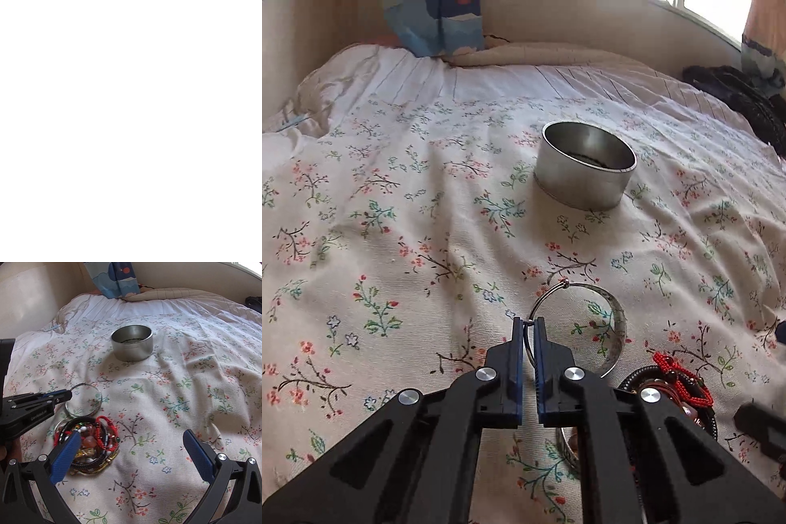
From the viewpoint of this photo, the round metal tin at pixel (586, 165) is 19.2 cm away.
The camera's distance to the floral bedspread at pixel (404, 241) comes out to 19.1 cm.
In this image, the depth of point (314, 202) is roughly 19.6 cm.
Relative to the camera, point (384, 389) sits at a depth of 11.9 cm.
